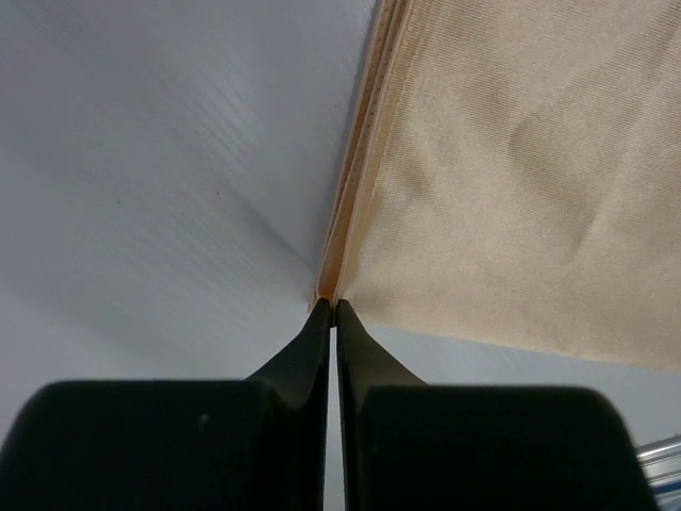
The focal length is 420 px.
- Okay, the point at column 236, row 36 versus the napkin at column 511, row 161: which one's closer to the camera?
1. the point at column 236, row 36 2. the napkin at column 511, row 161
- 1. the point at column 236, row 36
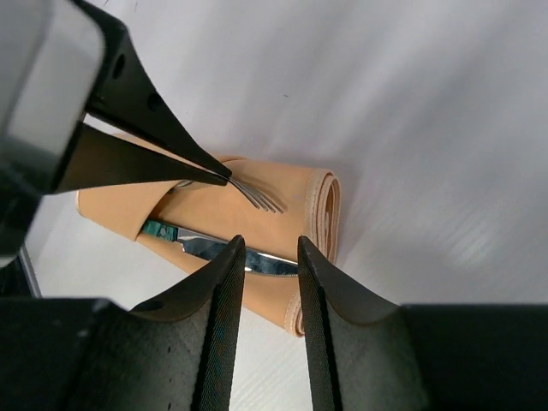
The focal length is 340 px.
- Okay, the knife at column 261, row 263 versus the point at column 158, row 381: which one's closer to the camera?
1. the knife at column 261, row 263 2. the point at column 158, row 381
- 2. the point at column 158, row 381
